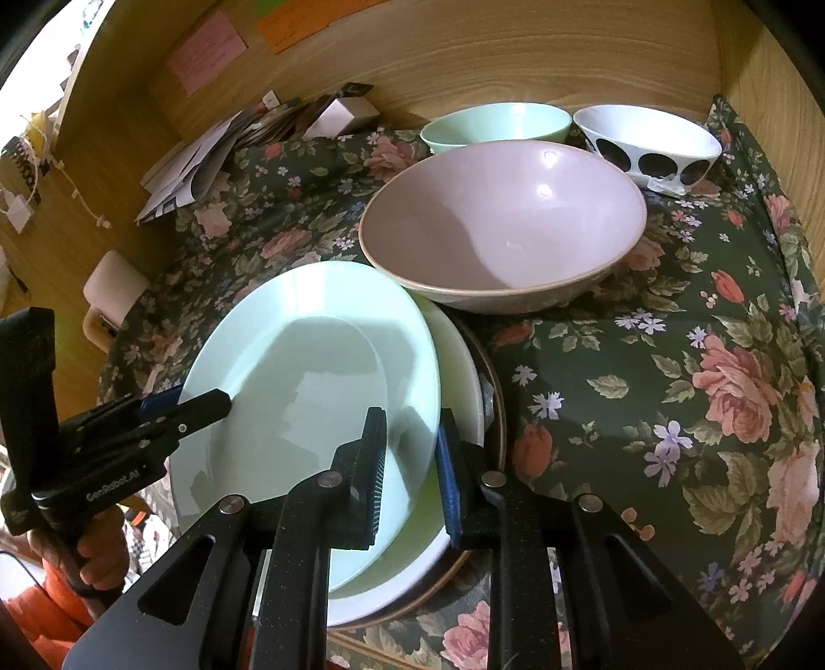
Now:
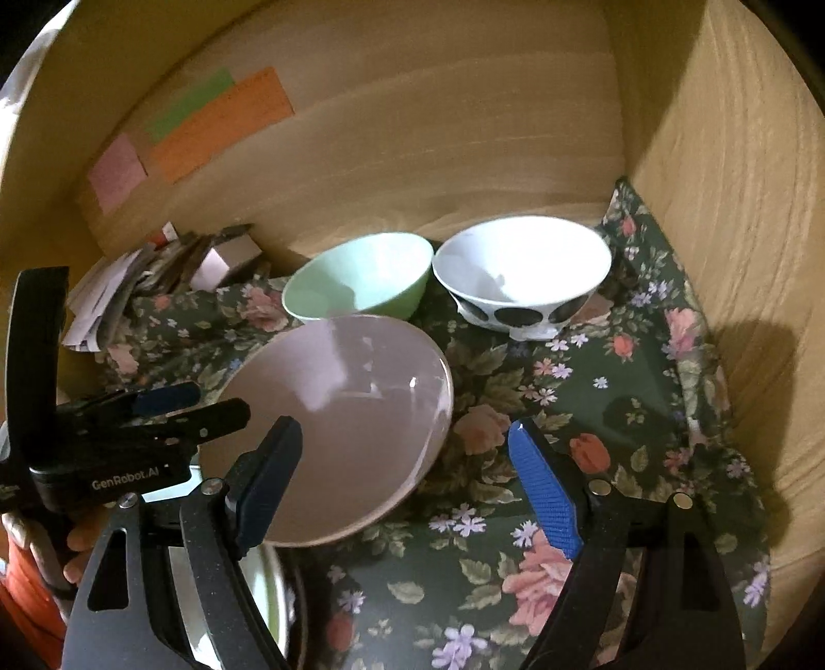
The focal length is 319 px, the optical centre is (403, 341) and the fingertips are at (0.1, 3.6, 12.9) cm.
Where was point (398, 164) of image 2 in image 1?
[528, 43]
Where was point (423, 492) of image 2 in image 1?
[599, 297]
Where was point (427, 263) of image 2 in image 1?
[565, 122]
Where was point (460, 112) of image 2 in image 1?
[583, 10]
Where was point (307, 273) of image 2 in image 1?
[439, 124]
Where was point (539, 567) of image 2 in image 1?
[715, 368]
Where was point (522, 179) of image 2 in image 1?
[636, 77]
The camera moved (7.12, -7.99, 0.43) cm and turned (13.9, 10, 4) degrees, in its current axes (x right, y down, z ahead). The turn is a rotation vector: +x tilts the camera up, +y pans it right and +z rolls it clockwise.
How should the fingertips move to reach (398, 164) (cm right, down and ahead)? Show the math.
In image 1: (528, 43)
Lens distortion: too large to triangulate
Estimated depth ≈ 27.7 cm
Right of the camera ≈ -0.5 cm
Down from the camera ≈ -17.3 cm
From the fingertips = (right, down, depth) − fingertips = (-0.5, -17.3, 27.7) − (0.1, 3.6, 12.9) = (-0.6, -20.9, 14.8) cm
Is that point where the fingertips would close? no
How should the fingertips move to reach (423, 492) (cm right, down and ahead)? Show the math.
In image 1: (599, 297)
Lens distortion: too large to triangulate
Estimated depth ≈ 17.0 cm
Right of the camera ≈ 1.1 cm
Down from the camera ≈ 8.8 cm
From the fingertips = (right, down, depth) − fingertips = (1.1, 8.8, 17.0) − (0.1, 3.6, 12.9) = (1.0, 5.2, 4.1) cm
Is that point where the fingertips would close? no
